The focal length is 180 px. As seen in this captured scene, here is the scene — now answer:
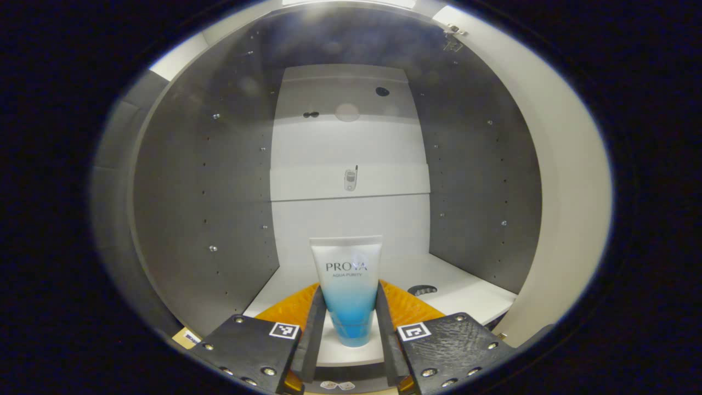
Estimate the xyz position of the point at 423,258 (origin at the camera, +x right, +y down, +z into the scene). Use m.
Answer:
(0.182, 0.163, 0.380)

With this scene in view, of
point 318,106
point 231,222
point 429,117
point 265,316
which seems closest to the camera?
point 265,316

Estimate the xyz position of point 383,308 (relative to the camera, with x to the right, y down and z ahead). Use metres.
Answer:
(0.023, 0.083, 0.094)

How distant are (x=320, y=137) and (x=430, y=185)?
283 millimetres

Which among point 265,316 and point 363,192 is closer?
point 265,316

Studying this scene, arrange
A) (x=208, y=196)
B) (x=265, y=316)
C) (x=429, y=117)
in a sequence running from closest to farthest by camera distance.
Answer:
(x=265, y=316) → (x=208, y=196) → (x=429, y=117)

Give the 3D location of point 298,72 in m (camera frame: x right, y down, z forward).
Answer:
(-0.149, -0.430, 0.372)

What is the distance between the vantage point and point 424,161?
0.398 meters

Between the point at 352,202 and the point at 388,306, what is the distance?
292mm

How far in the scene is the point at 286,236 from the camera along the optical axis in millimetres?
355

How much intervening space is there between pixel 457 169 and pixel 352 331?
31.9cm

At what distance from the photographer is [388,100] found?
1.311ft

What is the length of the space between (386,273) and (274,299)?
0.224m

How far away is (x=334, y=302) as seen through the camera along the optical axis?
0.110 metres

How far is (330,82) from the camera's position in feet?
1.257

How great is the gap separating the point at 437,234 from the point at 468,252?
0.107 meters

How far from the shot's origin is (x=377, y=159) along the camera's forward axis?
0.386 metres

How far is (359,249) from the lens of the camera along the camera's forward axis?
11.0 cm

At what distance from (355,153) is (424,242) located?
291 millimetres

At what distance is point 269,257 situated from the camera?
30.3cm

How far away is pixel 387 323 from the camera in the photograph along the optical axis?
7.6 cm

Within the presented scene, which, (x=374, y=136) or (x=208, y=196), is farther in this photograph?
(x=374, y=136)

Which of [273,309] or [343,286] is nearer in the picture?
[273,309]
